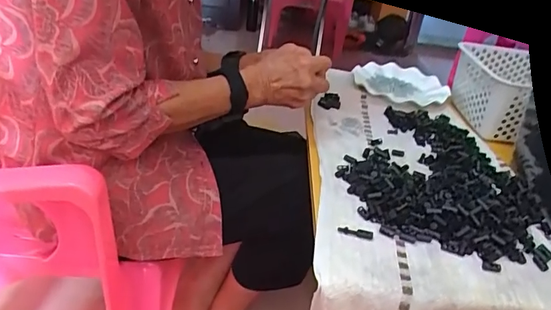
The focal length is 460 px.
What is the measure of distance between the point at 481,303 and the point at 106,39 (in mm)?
484

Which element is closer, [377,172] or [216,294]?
[377,172]

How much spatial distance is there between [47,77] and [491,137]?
697 mm

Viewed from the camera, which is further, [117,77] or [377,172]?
[377,172]

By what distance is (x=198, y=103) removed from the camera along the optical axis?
608mm

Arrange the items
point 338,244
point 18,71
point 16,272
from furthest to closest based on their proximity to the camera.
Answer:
point 16,272
point 18,71
point 338,244

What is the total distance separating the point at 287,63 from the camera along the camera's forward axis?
0.67 m

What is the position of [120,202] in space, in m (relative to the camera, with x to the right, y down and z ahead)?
(-0.211, 0.065, 0.626)

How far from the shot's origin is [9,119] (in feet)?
1.96

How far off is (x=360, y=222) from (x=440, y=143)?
0.28 meters

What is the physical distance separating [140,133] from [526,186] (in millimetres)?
533

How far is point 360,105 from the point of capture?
84.2cm

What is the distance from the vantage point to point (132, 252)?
2.091 feet

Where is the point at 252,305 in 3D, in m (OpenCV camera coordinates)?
(-0.048, 0.314, 0.962)

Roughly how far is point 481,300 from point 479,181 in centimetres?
23.2

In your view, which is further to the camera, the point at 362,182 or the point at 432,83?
the point at 432,83

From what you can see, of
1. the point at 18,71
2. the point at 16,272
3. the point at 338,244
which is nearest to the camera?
the point at 338,244

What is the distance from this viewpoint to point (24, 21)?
0.53 meters

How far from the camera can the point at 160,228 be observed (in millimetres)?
645

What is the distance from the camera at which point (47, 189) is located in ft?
1.78

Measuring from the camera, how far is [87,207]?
559 millimetres

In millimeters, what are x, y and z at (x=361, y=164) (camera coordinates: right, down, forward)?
(124, 13, 667)

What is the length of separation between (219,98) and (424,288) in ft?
1.15
